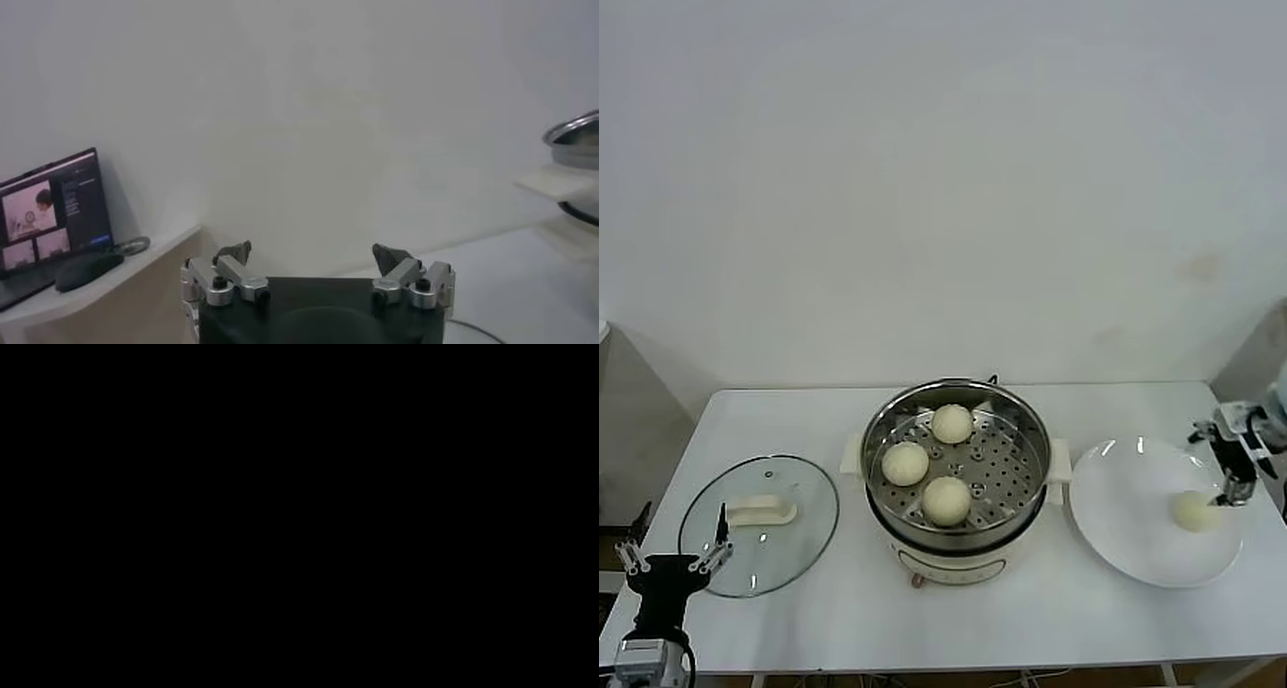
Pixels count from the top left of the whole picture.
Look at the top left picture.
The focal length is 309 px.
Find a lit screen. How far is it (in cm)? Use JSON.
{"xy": [55, 211], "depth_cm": 77.0}
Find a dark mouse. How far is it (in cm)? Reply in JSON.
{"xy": [82, 272], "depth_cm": 48.0}
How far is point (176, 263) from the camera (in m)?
0.780
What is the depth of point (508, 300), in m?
0.430
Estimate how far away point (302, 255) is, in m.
0.708
